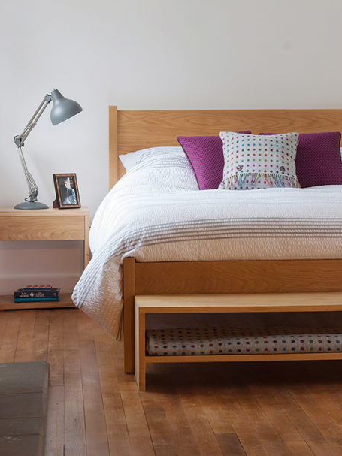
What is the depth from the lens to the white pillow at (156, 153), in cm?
444.5
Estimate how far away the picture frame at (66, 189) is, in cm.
442.2
